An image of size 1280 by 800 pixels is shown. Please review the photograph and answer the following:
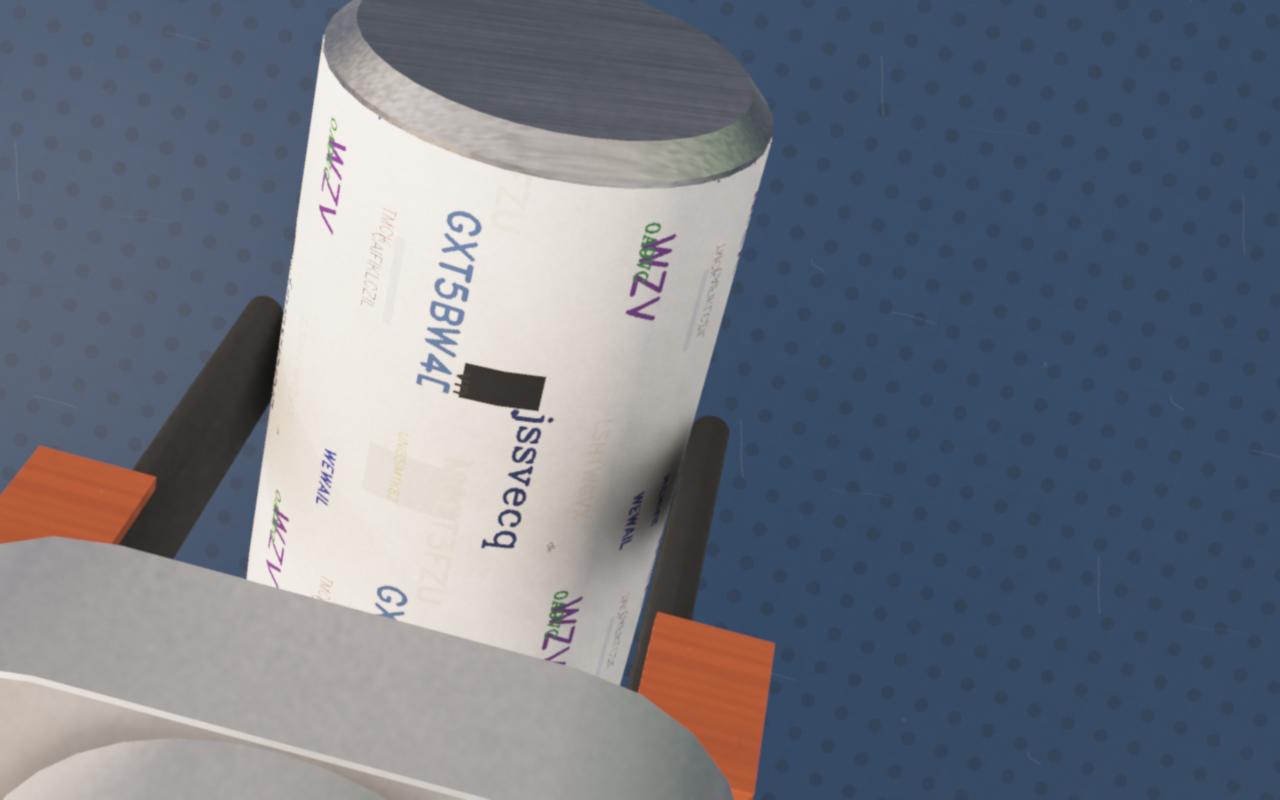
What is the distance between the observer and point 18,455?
3.984 ft

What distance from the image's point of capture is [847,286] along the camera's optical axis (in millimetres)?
1206

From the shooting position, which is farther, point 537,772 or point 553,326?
point 553,326

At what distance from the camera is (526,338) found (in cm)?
26.8

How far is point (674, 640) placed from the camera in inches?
9.90

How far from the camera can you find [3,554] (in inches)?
8.49

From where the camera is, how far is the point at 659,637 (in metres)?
0.251

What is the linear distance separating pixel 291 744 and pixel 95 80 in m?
1.072

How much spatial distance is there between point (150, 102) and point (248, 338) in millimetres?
954

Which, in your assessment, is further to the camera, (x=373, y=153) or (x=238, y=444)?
(x=238, y=444)

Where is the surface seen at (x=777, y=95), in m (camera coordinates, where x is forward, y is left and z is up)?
(1.198, -0.084, 0.187)

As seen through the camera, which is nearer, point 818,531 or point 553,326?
point 553,326

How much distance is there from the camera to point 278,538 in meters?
0.304

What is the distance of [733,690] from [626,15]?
0.110m

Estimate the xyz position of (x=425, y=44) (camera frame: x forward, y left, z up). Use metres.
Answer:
(0.271, 0.030, 0.049)

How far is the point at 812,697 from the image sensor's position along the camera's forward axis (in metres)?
1.224

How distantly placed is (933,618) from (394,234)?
0.992 m
